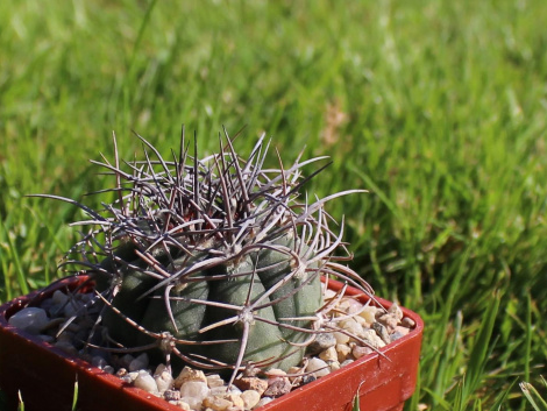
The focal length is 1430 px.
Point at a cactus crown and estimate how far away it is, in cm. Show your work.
Location: (211, 259)
Edges: (73, 247), (367, 287)
Size in the image = sqrt((367 - 73)^2 + (287 - 247)^2) = 297 px
Physical size: about 6.2 cm
Depth = focal length * physical size / size in the image = 1430 * 6.2 / 297 = 29.9 cm
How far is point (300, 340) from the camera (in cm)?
30.4
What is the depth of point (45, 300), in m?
0.328
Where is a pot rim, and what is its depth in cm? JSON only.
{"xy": [163, 404], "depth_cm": 28.0}
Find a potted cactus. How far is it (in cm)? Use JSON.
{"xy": [210, 334], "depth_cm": 29.5}
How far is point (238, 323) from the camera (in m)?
0.291
